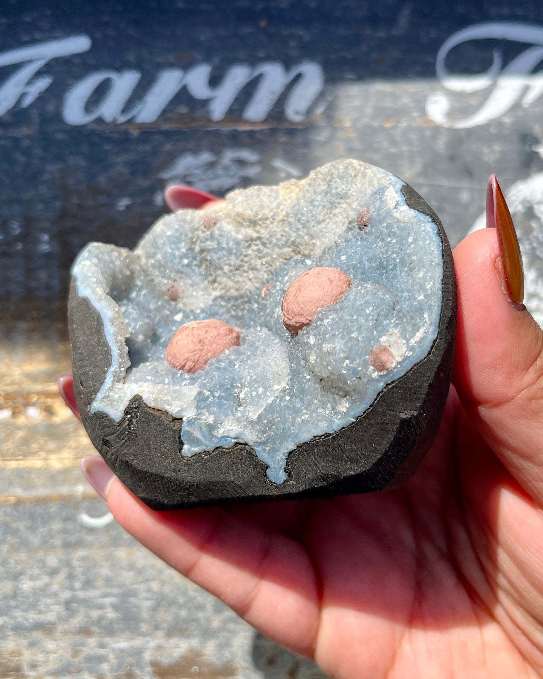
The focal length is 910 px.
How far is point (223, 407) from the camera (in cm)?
19.0
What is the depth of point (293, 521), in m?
0.228
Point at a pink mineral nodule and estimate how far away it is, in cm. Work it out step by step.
Position in the image: (200, 344)
Opposite edges: (165, 359), (238, 328)
Span in pixels = √((238 − 165)² + (359 − 328)²) = 79 px
True span ≈ 1.7 cm
Depth = focal length × true span ÷ span in pixels = 910 × 1.7 ÷ 79 = 19.6 cm
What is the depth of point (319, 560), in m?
0.216
